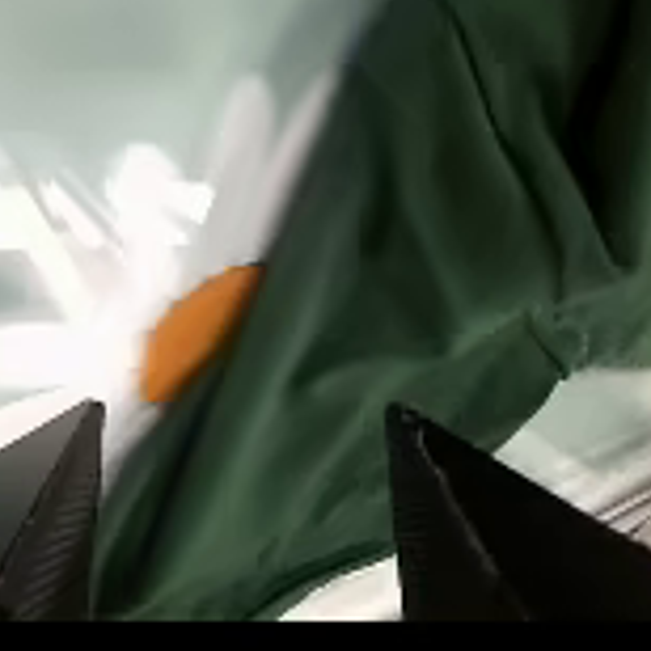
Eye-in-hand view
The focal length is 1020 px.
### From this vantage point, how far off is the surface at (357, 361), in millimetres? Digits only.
238

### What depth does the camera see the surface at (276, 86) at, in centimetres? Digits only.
17.4

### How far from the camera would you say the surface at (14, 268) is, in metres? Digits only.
0.159

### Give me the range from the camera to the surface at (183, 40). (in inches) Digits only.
6.0

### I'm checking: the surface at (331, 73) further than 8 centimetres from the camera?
Yes

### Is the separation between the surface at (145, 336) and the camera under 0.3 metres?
Yes

